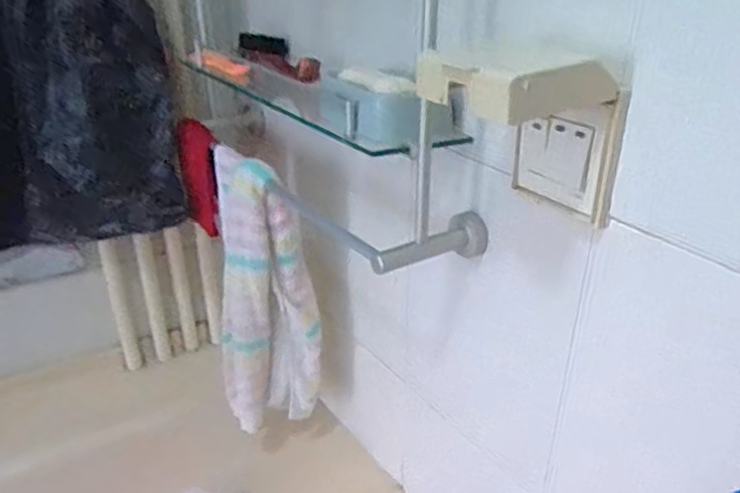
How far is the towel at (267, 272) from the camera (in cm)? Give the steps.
Endpoints: (239, 153), (251, 434)
Actual size ≈ 39.1 cm
Size in the image = √((251 − 239)² + (434 − 153)²) = 281 px
Focal length ≈ 620 px
Distance = focal length × actual size / size in the image = 620 × 39.1 / 281 = 86.3 cm
